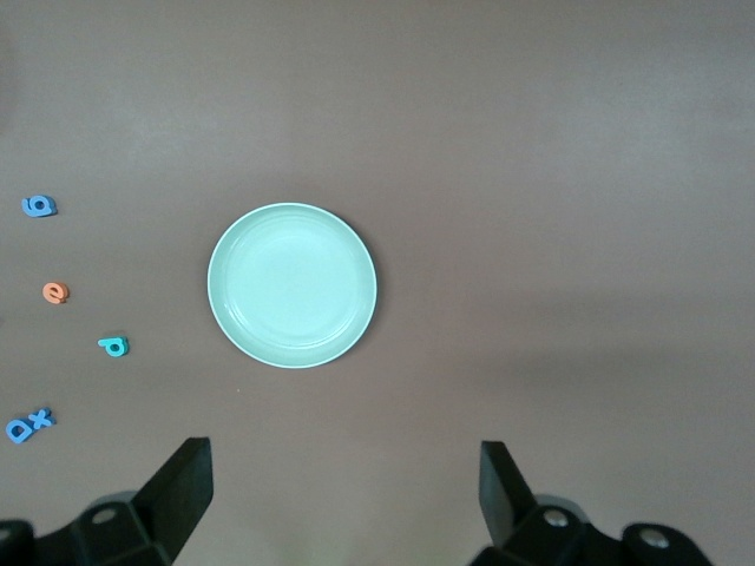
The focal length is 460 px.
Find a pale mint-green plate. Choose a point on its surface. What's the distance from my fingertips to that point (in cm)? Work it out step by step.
Where the fingertips would meet: at (350, 451), depth: about 16.4 cm
Pale mint-green plate: at (291, 282), depth: about 55.5 cm
Forward = object depth - fingertip depth = 55.5 - 16.4 = 39.1 cm
Right of the fingertips: about -9.7 cm
Down from the fingertips: about -6.3 cm
Distance = sqrt(forward^2 + right^2 + down^2) = sqrt(39.1^2 + (-9.7)^2 + (-6.3)^2) = 40.8 cm
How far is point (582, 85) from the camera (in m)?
0.512
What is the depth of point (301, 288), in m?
0.556
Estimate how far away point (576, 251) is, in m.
0.548
